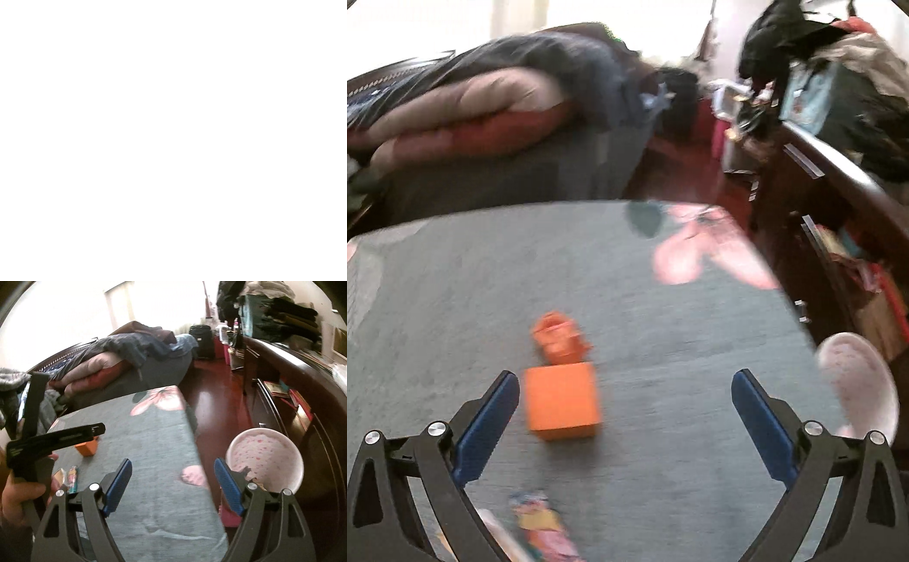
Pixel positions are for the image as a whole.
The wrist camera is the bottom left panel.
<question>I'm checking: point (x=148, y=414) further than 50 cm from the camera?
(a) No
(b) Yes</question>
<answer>a</answer>
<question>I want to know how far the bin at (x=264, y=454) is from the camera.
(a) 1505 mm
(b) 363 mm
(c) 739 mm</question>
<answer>b</answer>
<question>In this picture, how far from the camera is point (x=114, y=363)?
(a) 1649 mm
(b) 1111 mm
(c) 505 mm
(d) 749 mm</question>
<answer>c</answer>
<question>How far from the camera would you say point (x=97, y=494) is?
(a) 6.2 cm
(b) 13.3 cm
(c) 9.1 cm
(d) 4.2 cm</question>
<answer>a</answer>
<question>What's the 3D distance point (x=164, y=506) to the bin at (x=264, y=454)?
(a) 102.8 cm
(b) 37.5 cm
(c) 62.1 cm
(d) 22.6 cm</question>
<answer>b</answer>
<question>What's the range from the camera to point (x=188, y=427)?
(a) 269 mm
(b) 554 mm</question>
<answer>a</answer>
